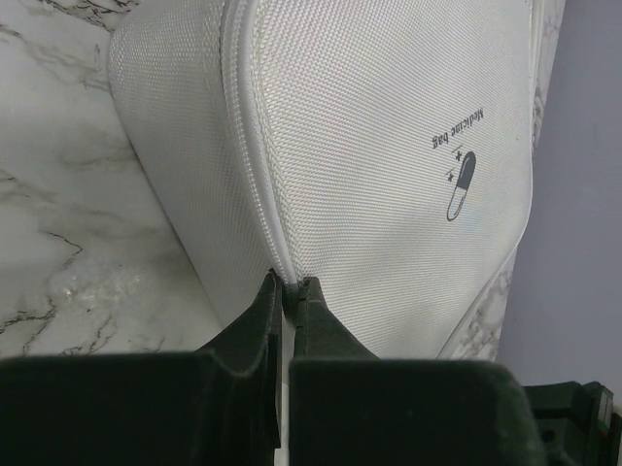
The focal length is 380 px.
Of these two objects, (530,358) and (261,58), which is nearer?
(261,58)

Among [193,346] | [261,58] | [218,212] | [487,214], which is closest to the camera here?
[261,58]

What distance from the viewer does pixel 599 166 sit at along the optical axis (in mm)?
635

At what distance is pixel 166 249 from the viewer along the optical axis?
0.627 feet

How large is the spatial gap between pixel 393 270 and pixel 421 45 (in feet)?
0.323

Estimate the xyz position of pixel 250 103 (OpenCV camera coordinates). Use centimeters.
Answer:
(-1.8, -3.9, 11.0)

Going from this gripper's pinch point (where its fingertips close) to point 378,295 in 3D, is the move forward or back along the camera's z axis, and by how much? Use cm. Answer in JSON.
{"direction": "forward", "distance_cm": 2.2}

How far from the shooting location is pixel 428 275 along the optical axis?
200 mm

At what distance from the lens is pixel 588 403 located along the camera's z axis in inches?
7.77

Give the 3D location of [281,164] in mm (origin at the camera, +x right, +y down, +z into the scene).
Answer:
(-10, -23, 120)

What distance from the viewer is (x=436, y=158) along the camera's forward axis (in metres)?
0.184

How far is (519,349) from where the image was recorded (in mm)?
718

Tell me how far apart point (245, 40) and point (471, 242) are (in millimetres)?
177

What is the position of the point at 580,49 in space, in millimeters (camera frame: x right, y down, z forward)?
(465, -329, 656)

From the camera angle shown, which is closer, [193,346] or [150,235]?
[150,235]

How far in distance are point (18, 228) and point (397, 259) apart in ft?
0.511

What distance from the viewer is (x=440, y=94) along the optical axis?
17.6cm

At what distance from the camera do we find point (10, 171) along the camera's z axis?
0.459 ft

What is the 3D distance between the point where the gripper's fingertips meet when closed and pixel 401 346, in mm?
79

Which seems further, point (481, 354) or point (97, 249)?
point (481, 354)

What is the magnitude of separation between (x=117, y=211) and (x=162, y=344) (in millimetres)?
74

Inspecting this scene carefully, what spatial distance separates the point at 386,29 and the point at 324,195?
0.069 m

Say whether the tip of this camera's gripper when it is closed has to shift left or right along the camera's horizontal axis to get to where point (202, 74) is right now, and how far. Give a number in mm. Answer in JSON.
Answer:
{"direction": "left", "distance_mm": 28}

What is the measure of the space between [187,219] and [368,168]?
0.084 m

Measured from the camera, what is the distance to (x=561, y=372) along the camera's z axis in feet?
2.217

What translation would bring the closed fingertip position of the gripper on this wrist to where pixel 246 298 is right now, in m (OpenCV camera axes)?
(-0.024, 0.009, 0.021)

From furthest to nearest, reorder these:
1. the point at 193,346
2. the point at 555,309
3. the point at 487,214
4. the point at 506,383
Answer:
the point at 555,309, the point at 487,214, the point at 193,346, the point at 506,383
